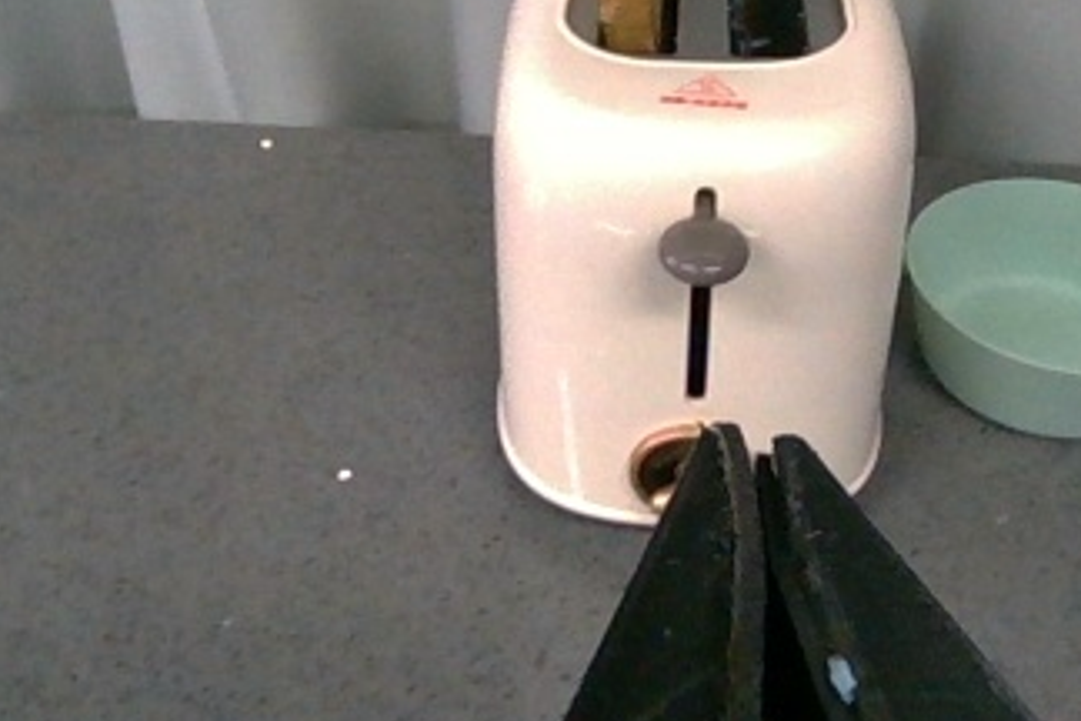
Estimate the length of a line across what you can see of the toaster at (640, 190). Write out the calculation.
Real size ≈ 12.0 cm
Edge pixels: (495, 190), (909, 190)
Size in the image = 909 − 495 = 414 px
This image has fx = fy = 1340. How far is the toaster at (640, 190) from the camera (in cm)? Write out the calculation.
Distance = focal length × real size ÷ size in the image = 1340 × 12.0 ÷ 414 = 38.8 cm
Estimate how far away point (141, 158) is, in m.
0.659
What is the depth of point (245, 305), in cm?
56.3
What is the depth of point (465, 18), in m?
0.648
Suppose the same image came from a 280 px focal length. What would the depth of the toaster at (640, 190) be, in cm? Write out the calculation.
Distance = focal length × real size ÷ size in the image = 280 × 12.0 ÷ 414 = 8.1 cm
